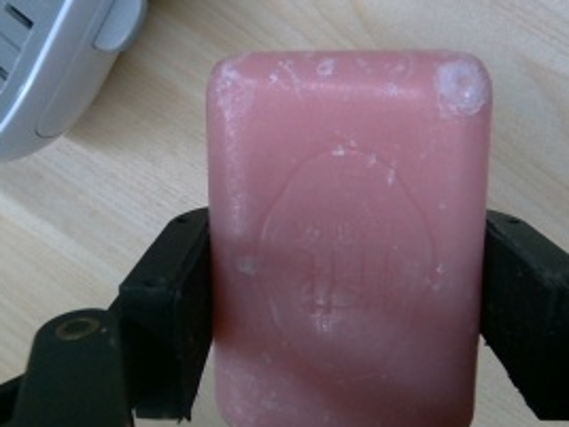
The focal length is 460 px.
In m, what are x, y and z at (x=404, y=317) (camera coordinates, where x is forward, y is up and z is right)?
(0.079, -0.018, 0.021)

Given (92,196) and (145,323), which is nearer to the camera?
(145,323)

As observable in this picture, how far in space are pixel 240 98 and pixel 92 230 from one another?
0.13 metres

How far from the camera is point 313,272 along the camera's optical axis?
0.08 meters

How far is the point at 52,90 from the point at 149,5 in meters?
0.06

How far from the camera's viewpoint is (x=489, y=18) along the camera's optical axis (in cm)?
14.9

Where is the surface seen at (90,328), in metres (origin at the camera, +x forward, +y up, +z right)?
(0.068, -0.017, -0.028)

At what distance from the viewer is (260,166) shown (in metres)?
0.08

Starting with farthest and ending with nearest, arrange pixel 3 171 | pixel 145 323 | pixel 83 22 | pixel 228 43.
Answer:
pixel 3 171
pixel 228 43
pixel 83 22
pixel 145 323

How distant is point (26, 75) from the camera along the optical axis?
114 mm

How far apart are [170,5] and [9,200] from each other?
0.331ft

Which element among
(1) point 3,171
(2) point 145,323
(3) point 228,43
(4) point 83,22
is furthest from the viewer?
(1) point 3,171

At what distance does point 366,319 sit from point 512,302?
0.03m

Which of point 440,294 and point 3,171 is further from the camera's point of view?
point 3,171

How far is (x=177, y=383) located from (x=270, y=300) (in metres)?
0.02

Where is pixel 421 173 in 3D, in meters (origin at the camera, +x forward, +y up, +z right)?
(0.075, 0.007, 0.023)

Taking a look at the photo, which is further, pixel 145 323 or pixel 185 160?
pixel 185 160

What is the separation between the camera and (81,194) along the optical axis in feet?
0.60

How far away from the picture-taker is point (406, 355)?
8.0 cm

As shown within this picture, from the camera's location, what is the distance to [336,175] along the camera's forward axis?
7.7 cm

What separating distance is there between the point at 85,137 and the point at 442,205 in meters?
0.15

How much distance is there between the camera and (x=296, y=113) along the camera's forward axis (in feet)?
0.25

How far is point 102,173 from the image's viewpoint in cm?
18.0
